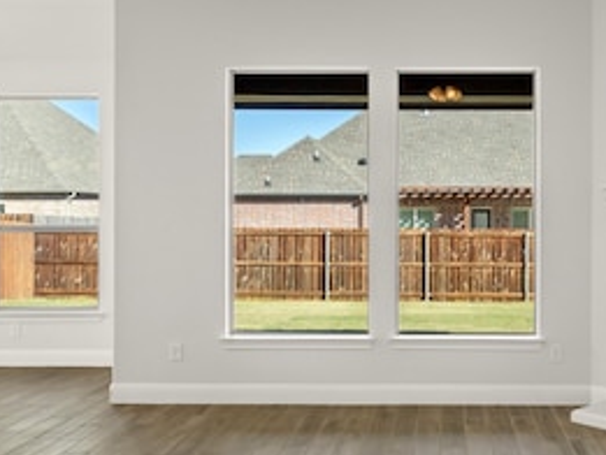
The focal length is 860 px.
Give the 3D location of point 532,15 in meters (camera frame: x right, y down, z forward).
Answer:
(1.55, -1.44, 5.63)

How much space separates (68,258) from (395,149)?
129 inches

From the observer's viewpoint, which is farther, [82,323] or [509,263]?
[82,323]

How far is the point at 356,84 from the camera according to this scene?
6.02 meters

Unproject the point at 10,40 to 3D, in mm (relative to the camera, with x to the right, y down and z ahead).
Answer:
(-2383, -1559, 7562)

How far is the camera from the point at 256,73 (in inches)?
240

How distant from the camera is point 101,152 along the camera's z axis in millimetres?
7626

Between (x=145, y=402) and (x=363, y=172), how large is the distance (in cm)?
214

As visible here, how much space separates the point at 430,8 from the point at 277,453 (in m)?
3.05

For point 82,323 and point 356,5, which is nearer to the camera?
point 356,5

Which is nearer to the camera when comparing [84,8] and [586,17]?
[586,17]

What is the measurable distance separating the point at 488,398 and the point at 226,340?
1815mm

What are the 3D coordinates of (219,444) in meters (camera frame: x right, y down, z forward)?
(-0.45, 1.22, 5.06)

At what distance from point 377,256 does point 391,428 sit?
1.22m

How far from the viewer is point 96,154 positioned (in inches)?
302

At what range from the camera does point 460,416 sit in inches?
214

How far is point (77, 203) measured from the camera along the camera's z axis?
773 centimetres

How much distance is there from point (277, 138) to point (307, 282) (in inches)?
40.9

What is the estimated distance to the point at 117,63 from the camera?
242 inches

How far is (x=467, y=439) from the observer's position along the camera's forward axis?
193 inches

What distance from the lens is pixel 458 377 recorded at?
5801 mm
